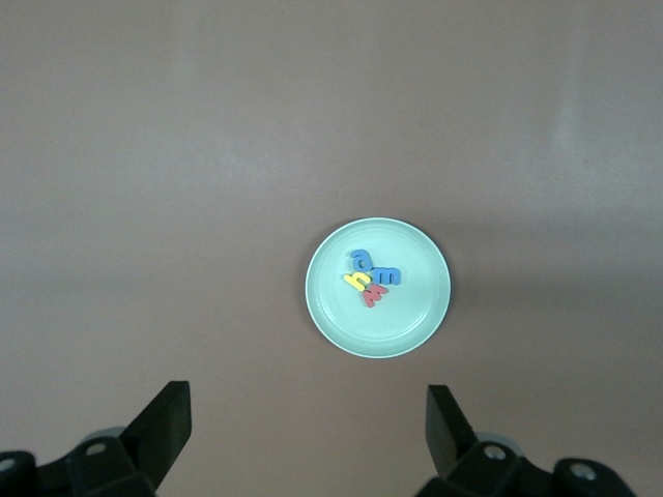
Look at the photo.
So how far away from us is point (454, 346) in this picture?
Answer: 0.590 meters.
I need the actual distance from point (557, 356) to point (91, 52), not the on-screen one.
Answer: 0.798 meters.
Depth reading at point (91, 52)?
Answer: 0.560 meters.
Is it point (564, 188) or point (521, 470) that's farther from the camera?
Answer: Point (564, 188).
depth from camera for point (579, 301)
Answer: 0.570 meters.
Point (557, 356) — depth?
Answer: 0.582 meters.
